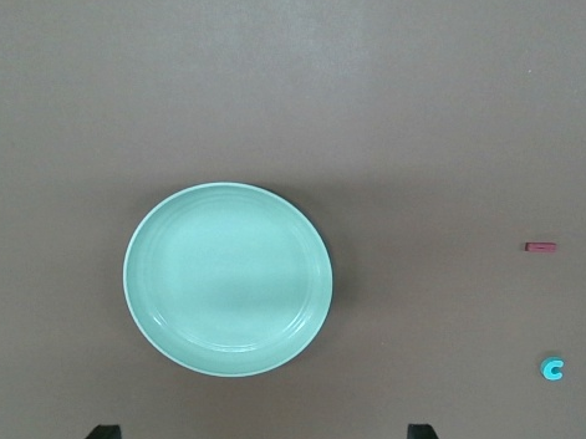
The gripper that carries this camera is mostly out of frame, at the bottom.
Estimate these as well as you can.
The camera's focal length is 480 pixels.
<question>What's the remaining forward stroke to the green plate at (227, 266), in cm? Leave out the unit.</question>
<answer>31.3</answer>
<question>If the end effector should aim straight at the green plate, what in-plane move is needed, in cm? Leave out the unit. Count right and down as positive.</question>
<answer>(-5.8, -2.1)</answer>
